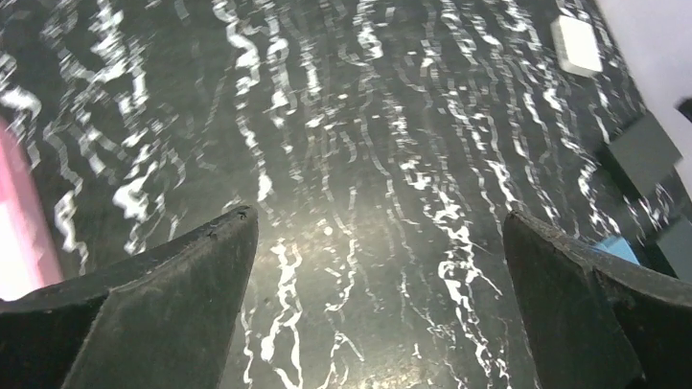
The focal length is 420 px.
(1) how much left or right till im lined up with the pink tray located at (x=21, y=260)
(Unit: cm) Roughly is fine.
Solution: Left 26 centimetres
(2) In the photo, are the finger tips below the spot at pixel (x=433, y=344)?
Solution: No
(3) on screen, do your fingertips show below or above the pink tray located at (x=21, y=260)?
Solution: Above
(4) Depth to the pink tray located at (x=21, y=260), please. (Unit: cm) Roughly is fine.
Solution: 30 centimetres
